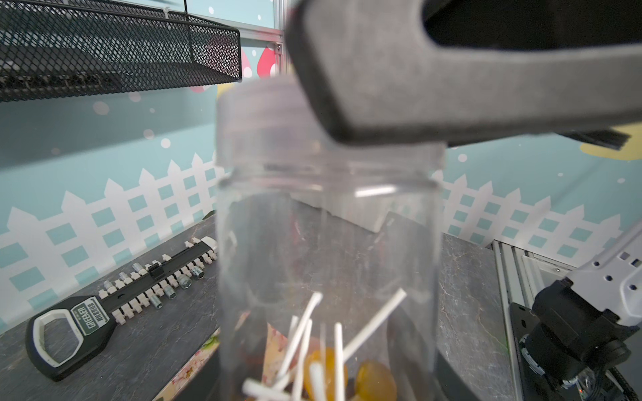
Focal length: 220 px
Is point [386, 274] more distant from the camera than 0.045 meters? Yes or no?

yes

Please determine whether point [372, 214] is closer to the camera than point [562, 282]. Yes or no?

yes

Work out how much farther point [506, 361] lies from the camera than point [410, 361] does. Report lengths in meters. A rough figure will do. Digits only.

0.30

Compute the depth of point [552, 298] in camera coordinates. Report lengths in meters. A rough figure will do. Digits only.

0.32

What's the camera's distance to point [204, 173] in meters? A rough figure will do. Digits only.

0.62

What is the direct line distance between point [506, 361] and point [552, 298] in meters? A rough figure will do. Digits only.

0.13

